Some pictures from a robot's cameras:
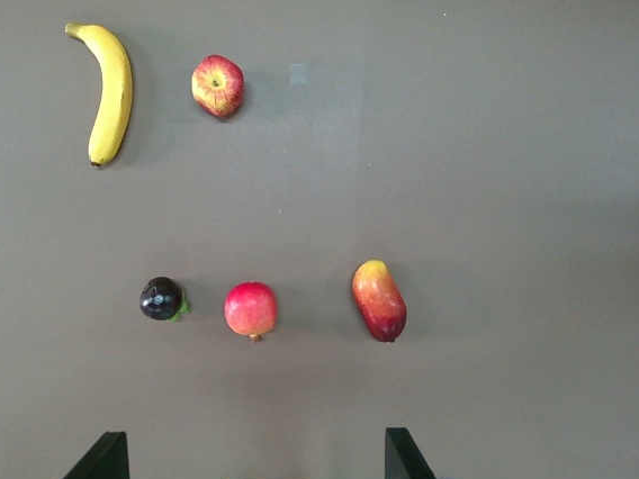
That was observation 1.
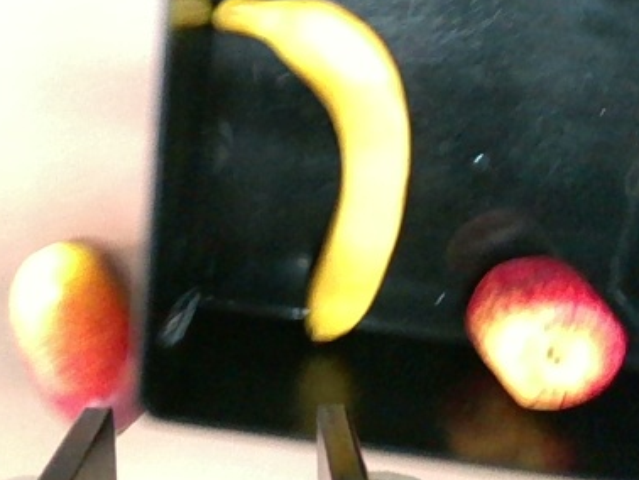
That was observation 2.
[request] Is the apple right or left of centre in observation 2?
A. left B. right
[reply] B. right
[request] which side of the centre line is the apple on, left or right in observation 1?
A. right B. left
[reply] B. left
